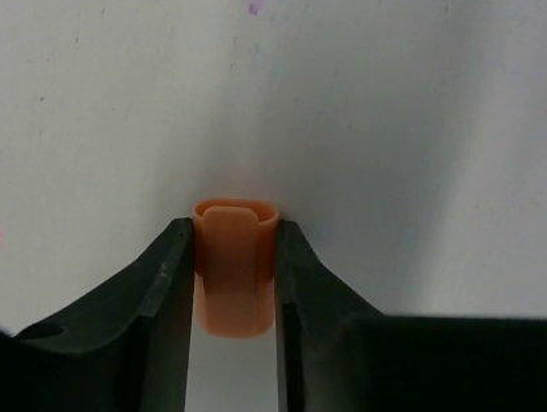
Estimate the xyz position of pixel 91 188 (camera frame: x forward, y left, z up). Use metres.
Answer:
(0.151, 0.054, 0.005)

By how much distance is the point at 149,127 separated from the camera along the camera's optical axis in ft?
0.463

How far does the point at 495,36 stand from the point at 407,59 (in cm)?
2.1

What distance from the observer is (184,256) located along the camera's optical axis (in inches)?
4.78

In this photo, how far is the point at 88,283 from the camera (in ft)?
0.544

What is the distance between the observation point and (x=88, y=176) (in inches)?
5.89

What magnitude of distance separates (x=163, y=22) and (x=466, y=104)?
7.9 centimetres

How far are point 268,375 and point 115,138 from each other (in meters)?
0.091

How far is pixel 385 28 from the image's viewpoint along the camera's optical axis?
12.5 cm

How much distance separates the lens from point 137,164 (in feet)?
0.480

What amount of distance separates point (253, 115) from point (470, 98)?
55 millimetres

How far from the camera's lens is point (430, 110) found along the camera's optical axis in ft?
0.433

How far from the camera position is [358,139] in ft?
0.450

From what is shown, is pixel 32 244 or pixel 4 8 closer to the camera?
pixel 4 8

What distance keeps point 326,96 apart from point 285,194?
3.0 cm

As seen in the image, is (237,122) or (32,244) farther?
(32,244)

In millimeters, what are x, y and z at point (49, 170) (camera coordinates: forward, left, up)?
(150, 66, 11)

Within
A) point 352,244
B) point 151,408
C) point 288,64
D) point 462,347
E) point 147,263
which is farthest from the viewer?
point 352,244

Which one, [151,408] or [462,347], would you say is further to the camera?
[151,408]

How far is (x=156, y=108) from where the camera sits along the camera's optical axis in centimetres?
13.9

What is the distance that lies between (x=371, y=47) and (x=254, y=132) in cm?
3.7

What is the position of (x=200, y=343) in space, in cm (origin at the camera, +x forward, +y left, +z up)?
(17.1, 2.4, -4.4)

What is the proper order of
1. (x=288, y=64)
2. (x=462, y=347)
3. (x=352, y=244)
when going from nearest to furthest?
(x=462, y=347) < (x=288, y=64) < (x=352, y=244)
